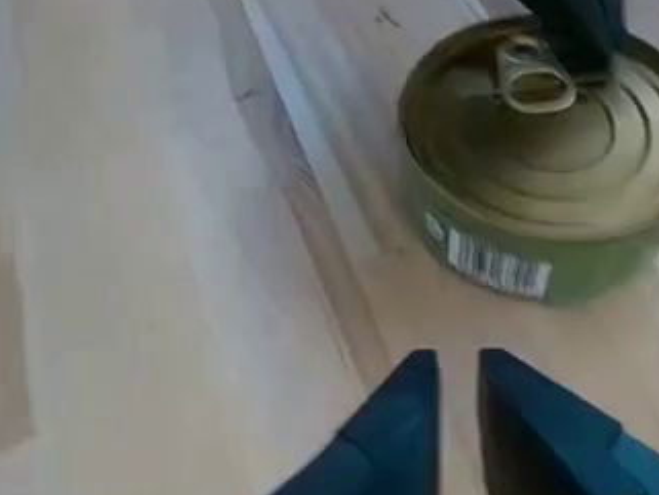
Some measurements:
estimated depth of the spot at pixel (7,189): 23 centimetres
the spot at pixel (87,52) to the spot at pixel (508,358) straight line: 22 centimetres
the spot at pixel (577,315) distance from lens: 18 centimetres
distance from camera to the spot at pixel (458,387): 17 centimetres
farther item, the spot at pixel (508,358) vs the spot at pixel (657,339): the spot at pixel (657,339)
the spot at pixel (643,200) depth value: 16 centimetres
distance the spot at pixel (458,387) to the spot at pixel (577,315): 4 centimetres
